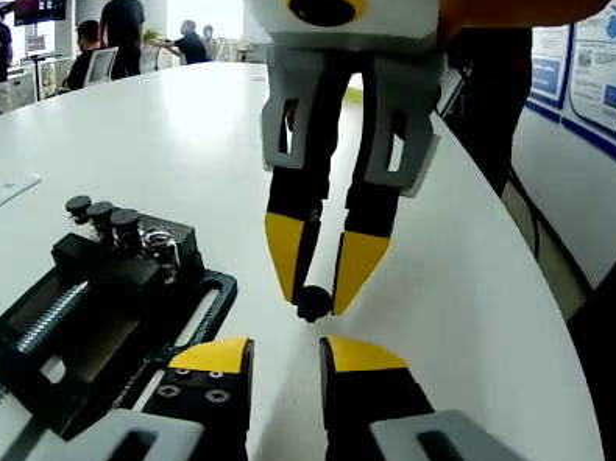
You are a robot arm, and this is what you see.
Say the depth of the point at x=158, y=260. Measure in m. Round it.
I'd say 0.17 m.
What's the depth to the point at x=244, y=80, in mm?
Roughly 1070 mm.
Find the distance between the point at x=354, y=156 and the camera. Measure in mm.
About 465 mm from the camera.
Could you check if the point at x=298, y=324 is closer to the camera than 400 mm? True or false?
true
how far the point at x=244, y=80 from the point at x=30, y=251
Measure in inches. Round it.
roughly 40 in
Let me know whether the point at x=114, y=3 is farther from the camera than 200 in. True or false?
false
